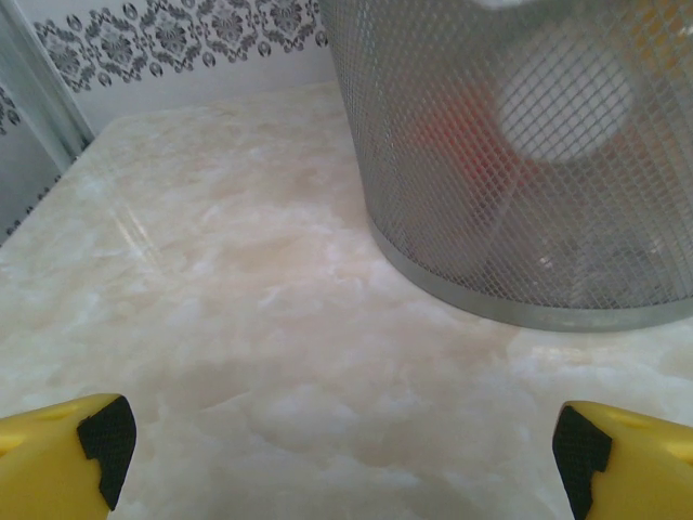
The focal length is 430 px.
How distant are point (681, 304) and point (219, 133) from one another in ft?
1.219

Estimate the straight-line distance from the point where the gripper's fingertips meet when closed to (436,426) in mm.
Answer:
90

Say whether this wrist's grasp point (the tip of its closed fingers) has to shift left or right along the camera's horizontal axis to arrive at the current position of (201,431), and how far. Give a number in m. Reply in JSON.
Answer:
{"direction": "left", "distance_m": 0.061}

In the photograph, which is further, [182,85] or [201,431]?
[182,85]

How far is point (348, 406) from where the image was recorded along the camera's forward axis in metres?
0.182

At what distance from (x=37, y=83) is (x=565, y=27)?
0.510 metres

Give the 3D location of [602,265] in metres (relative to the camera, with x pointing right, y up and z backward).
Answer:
(0.101, -0.001, -0.161)

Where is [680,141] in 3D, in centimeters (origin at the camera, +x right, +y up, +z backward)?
(10.0, 3.6, -12.3)

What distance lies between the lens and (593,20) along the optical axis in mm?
103

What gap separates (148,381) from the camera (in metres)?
0.210

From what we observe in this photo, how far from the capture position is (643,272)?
0.161m

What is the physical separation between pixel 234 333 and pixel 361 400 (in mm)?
79

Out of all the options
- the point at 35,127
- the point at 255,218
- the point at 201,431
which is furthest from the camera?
the point at 35,127

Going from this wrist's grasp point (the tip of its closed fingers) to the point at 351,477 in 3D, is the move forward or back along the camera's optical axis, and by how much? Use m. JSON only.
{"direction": "forward", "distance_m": 0.067}

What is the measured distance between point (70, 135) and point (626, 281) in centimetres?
53.4

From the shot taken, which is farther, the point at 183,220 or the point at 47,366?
the point at 183,220

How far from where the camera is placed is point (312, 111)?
0.406 metres

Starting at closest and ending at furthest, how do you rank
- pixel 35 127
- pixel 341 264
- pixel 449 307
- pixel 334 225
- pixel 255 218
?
pixel 449 307 → pixel 341 264 → pixel 334 225 → pixel 255 218 → pixel 35 127

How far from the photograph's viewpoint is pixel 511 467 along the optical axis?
0.502 feet

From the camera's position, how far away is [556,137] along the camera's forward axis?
132 mm

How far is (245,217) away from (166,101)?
0.259 meters

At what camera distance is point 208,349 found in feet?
0.715

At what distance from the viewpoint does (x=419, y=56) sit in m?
0.136

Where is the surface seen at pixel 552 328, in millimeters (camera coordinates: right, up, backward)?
(95, -29, -189)

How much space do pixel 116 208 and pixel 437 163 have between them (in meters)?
0.279

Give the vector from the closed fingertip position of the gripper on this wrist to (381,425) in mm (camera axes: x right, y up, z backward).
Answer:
(16, -32, -80)

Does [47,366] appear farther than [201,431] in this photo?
Yes
